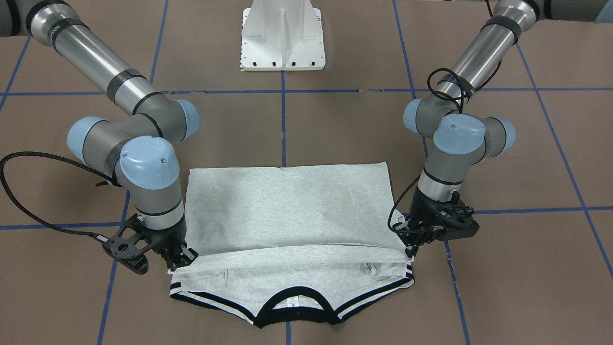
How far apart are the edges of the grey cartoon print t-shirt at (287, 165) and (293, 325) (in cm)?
38.5
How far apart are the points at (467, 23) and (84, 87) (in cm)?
126.2
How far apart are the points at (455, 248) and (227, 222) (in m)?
0.57
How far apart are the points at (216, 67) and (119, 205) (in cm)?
49.0
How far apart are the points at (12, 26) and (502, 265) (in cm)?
116.6
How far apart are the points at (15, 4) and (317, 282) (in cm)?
81.2
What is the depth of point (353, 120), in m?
0.97
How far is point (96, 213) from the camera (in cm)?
81.6
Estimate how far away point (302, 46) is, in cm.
105.9
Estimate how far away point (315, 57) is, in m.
1.04
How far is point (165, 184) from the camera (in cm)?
50.7
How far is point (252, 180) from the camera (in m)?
0.86
